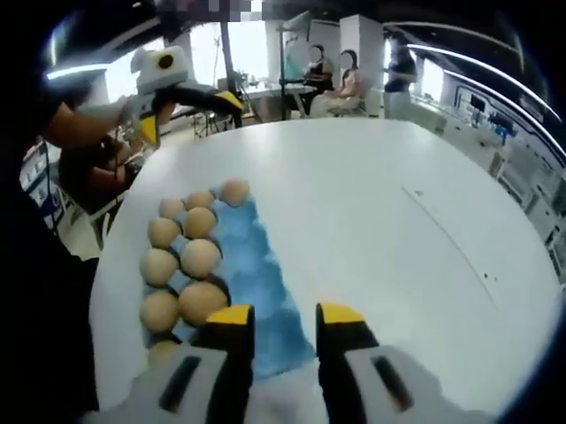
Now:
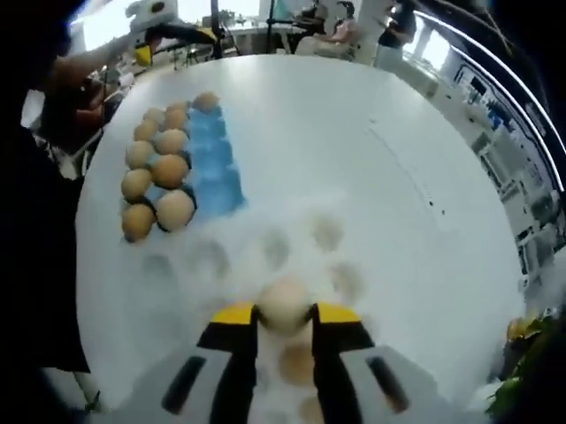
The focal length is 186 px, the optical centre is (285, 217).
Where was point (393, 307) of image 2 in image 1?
[455, 398]
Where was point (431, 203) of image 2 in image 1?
[485, 275]
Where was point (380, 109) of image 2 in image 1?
[418, 175]
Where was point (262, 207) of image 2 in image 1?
hidden
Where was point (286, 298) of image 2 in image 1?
out of view
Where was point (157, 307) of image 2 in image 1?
out of view
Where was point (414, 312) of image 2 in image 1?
out of view
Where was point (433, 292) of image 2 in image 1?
out of view
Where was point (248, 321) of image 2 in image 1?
on the gripper
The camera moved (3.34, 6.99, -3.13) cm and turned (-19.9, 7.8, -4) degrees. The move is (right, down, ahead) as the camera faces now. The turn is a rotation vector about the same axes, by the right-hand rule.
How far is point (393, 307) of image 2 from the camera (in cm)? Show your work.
Same point in image 1: (455, 398)
Lens distortion: too large to triangulate
Estimated depth: about 16.1 cm
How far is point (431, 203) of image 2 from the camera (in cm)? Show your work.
Same point in image 1: (485, 275)
Lens distortion: too large to triangulate
Estimated depth: about 23.5 cm
